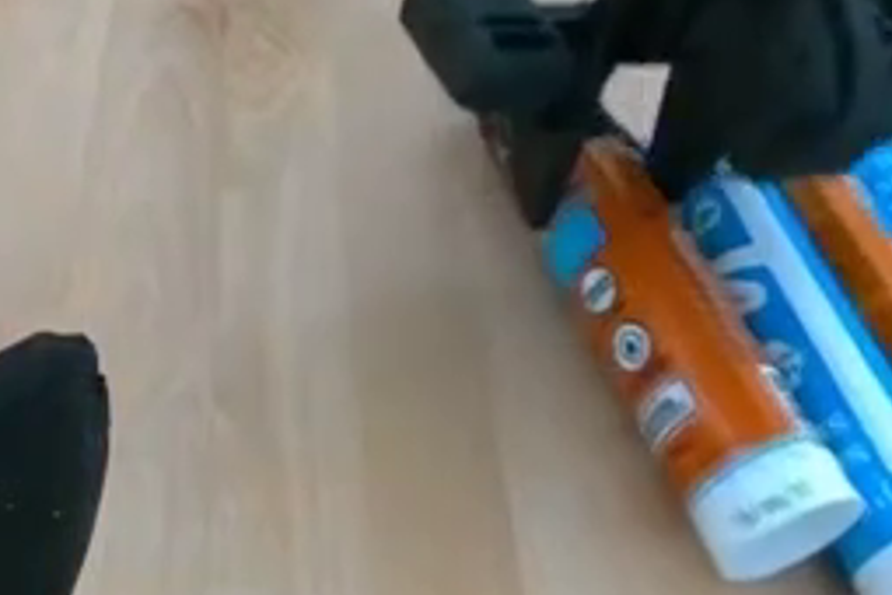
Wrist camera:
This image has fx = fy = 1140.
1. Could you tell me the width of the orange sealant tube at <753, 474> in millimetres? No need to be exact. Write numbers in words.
Forty-five millimetres
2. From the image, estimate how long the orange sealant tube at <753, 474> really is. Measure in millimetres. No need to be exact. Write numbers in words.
One hundred forty-six millimetres
